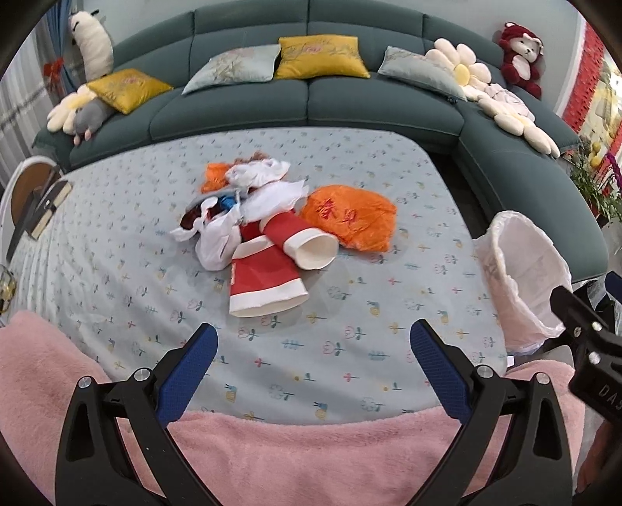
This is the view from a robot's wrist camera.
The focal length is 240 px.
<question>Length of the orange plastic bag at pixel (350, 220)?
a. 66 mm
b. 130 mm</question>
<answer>b</answer>
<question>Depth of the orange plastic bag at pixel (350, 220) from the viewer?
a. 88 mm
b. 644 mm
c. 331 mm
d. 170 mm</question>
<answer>c</answer>
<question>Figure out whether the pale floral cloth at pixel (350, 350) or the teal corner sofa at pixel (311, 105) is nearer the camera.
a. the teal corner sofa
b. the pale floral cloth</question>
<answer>b</answer>
